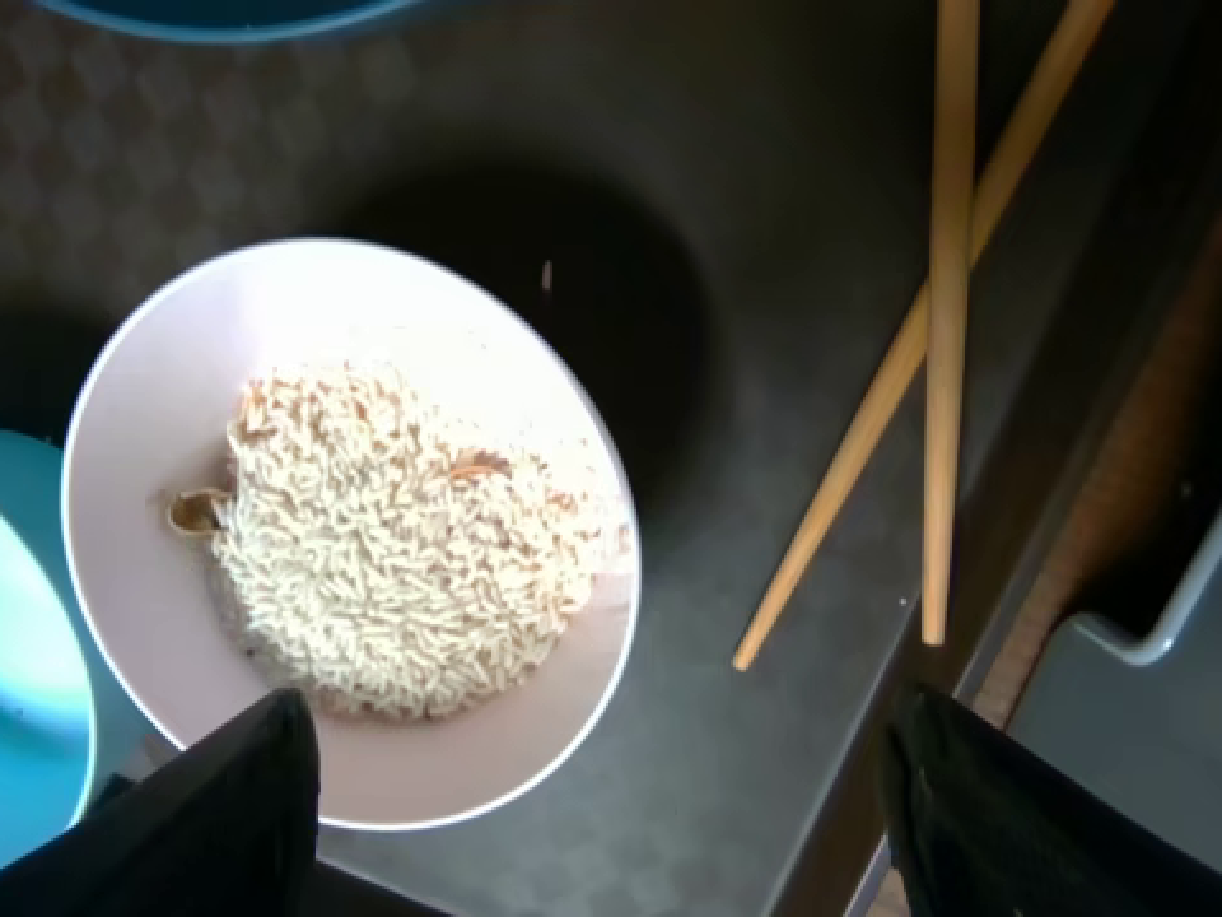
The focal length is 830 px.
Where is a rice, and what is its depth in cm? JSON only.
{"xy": [408, 546], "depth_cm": 19.1}
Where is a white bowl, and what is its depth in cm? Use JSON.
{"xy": [301, 301], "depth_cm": 17.3}
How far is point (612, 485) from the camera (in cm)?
14.9
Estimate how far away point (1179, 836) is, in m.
0.14
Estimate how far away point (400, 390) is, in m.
0.19
